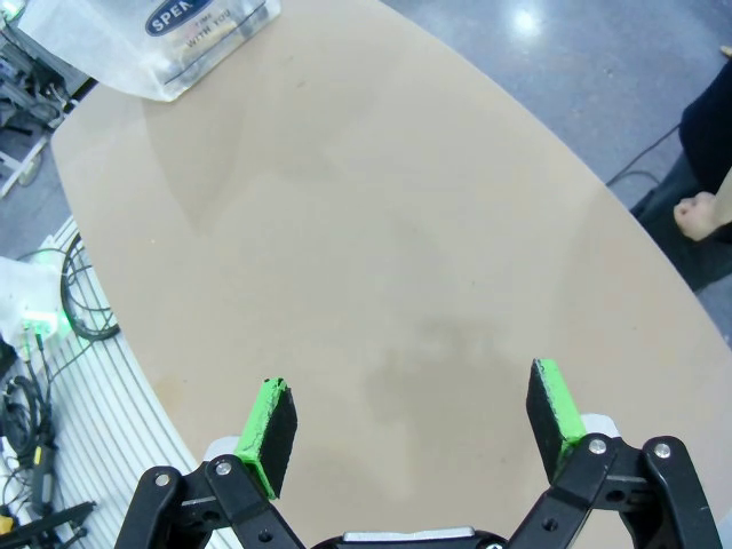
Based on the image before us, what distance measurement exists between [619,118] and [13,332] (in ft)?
6.223

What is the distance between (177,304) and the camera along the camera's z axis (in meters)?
0.495

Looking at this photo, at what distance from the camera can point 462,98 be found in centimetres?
49.2

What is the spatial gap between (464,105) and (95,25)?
1.603ft

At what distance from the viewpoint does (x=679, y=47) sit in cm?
123.5

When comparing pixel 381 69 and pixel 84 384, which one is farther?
pixel 84 384

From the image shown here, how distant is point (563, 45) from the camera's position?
4.338 ft

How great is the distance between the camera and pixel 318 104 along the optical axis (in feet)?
1.708

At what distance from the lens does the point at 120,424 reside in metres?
0.636

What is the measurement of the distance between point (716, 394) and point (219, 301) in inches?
25.08

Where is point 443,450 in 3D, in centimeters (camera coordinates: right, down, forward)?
(8.1, 17.9, 41.6)

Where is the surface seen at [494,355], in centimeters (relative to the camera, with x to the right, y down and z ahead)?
(13.7, 7.8, 42.7)

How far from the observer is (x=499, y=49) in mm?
1361

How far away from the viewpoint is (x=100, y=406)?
65.1 cm

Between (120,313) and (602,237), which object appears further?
(120,313)

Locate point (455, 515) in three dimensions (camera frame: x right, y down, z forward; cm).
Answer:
(9.7, 25.4, 39.9)

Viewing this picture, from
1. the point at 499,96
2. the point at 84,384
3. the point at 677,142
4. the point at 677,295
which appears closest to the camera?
the point at 677,295

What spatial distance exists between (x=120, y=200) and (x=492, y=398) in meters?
0.578

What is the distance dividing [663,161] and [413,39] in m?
1.201

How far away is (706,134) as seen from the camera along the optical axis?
1.376 feet

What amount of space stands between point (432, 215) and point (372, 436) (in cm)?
25.5

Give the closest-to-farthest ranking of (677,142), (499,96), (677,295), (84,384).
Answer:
(677,295) < (499,96) < (84,384) < (677,142)

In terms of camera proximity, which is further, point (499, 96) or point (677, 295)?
point (499, 96)
